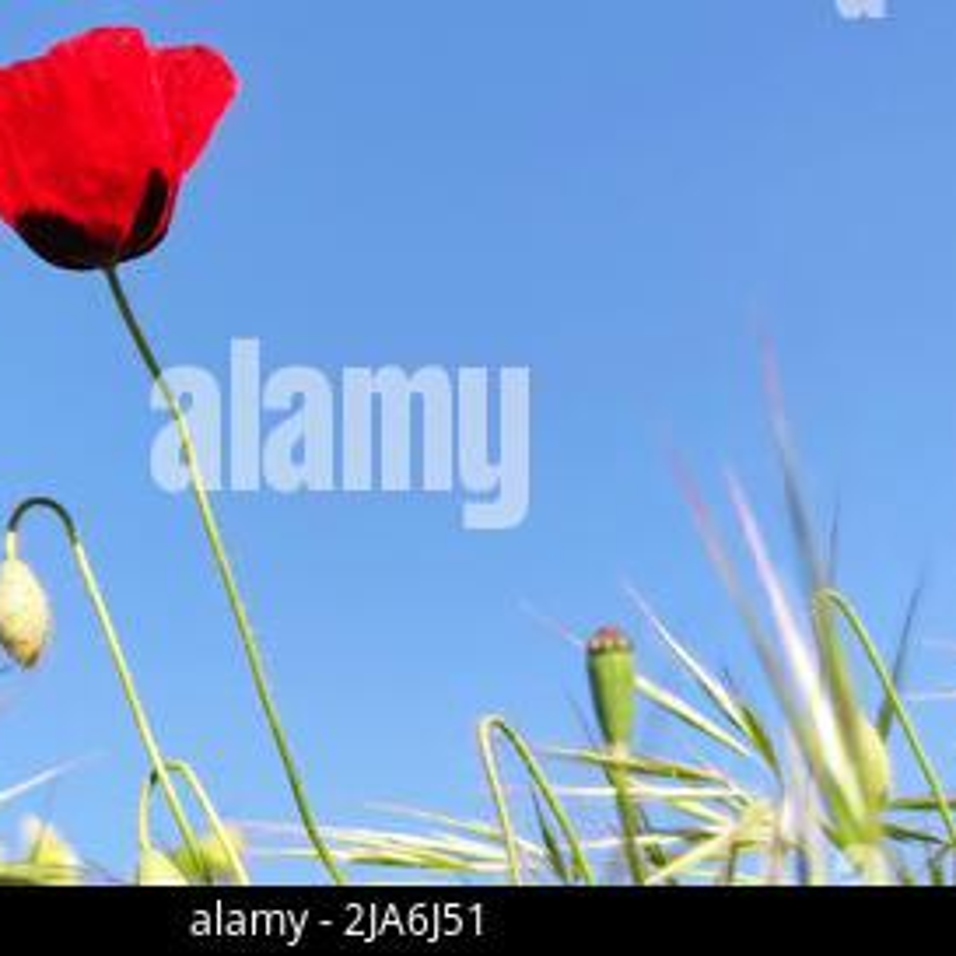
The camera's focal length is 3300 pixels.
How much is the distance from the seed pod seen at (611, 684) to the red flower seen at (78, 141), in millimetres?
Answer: I'd say 166 mm.
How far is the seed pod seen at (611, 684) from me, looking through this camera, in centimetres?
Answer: 57.6 cm, roughly.
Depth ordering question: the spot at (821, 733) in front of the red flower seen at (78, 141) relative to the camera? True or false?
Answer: true
